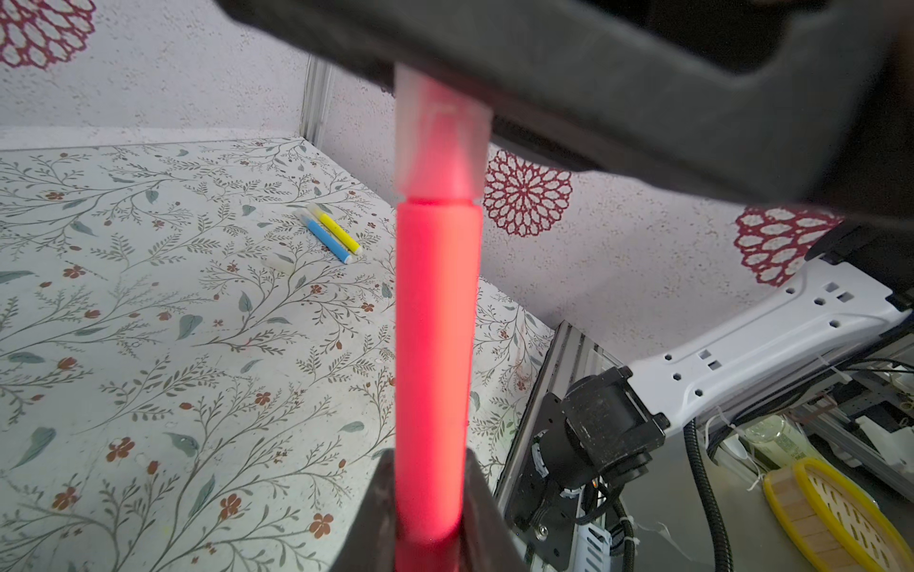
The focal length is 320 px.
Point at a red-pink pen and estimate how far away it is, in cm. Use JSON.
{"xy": [434, 347], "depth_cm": 5.9}
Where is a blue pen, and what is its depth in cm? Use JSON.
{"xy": [326, 241], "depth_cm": 52.0}
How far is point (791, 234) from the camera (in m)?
0.440
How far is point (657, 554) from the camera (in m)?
0.367
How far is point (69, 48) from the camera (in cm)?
43.3
